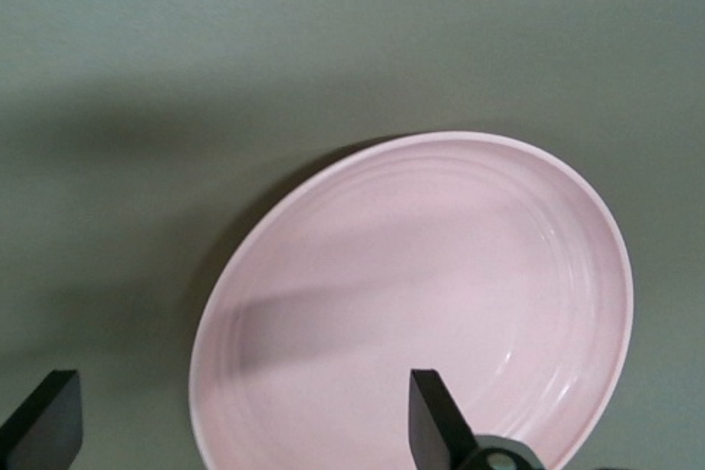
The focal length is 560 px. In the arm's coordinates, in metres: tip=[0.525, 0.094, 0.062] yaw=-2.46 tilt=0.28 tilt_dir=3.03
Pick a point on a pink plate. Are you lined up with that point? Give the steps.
Pink plate: pixel (421, 311)
Where the gripper would land: (227, 298)
Offset right in the picture ≈ 0.087 m
Offset up in the picture ≈ -0.026 m
Picture right, in the arm's axes = (cos(yaw), sin(yaw)) = (cos(-2.46), sin(-2.46)) = (-0.777, -0.630)
Picture up, in the arm's axes = (-sin(yaw), cos(yaw)) = (0.630, -0.777)
Move = offset right * picture right + offset up * picture up = 0.087 * (-0.777, -0.630) + (-0.026) * (0.630, -0.777) = (-0.084, -0.035) m
New position = tip + move = (0.525, 0.094) + (-0.084, -0.035) = (0.441, 0.059) m
Length of the move = sqrt((-0.084)^2 + (-0.035)^2) = 0.091 m
Lined up (within 0.02 m)? 0.091 >= 0.02, so no
